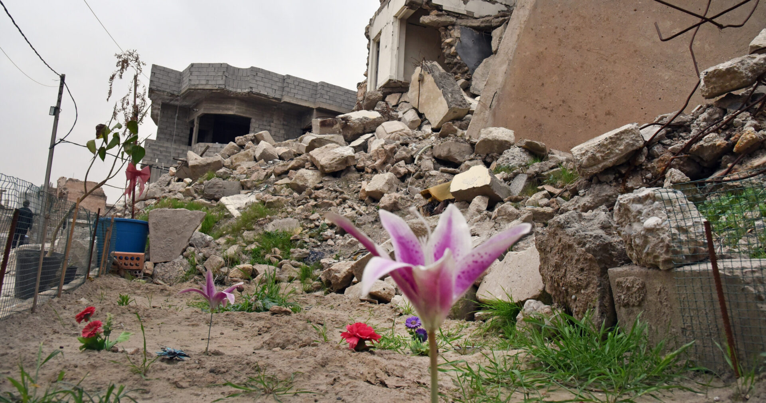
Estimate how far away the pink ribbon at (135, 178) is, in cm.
480.9
